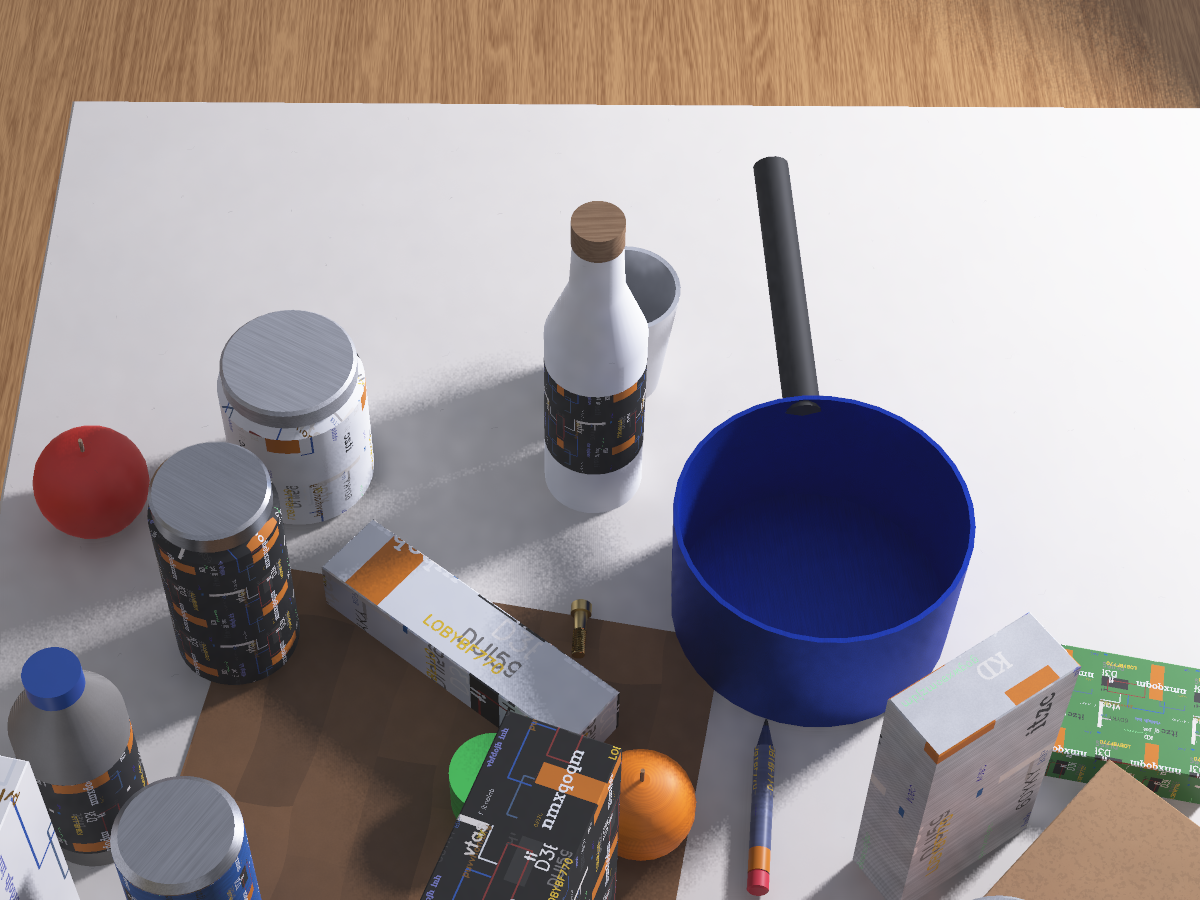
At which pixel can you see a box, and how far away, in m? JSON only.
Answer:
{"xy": [963, 759], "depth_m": 1.158}

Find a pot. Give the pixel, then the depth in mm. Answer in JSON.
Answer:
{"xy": [814, 531], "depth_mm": 1416}

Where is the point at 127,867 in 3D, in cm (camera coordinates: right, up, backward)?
(-23.2, -20.5, -114.7)

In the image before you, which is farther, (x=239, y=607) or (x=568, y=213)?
(x=568, y=213)

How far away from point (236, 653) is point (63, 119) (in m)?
1.488

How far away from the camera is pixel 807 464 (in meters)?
1.409

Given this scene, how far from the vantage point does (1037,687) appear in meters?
1.157

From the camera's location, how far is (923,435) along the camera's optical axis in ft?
4.418

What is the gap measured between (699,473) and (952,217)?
333mm

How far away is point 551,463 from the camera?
4.632 feet

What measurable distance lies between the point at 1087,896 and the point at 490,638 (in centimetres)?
35.7

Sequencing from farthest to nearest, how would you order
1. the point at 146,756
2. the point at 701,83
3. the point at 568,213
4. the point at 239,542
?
the point at 701,83 > the point at 568,213 > the point at 146,756 > the point at 239,542

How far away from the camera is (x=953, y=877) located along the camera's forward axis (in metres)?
1.286

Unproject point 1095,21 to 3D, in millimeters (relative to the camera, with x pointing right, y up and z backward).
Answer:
(590, 510, -2784)

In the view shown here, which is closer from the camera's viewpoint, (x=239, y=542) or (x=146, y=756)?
(x=239, y=542)

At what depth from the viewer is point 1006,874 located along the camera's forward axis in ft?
4.058

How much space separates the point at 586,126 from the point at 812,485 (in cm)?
34.6

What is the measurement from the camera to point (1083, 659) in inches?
52.63

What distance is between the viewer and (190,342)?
1.505 metres
